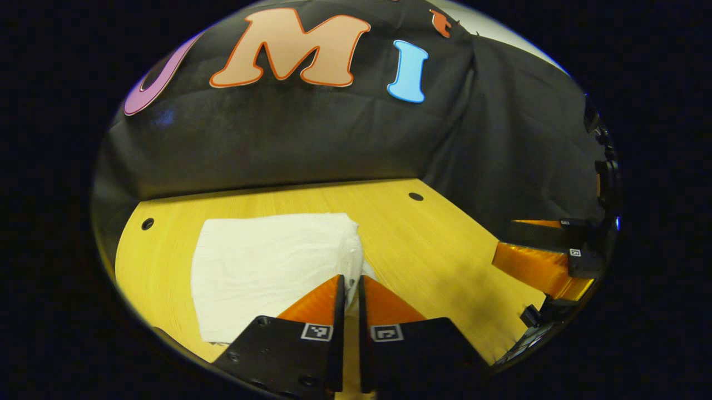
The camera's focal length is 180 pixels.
In the depth comparison of the spot at column 276, row 97 and the spot at column 251, row 140, the closer one is the spot at column 276, row 97.
In camera coordinates, the spot at column 261, row 175 has a depth of thirty-nine centimetres.
Of the two, the spot at column 237, row 190 and the spot at column 367, row 69, the one nearest the camera is the spot at column 367, row 69.
From the look of it, the spot at column 263, row 139 is thirty-four centimetres from the camera.
The depth of the spot at column 266, row 134 is thirty-three centimetres.
A string stretched from the spot at column 266, row 134 to the spot at column 237, row 190 would measure eighteen centimetres.
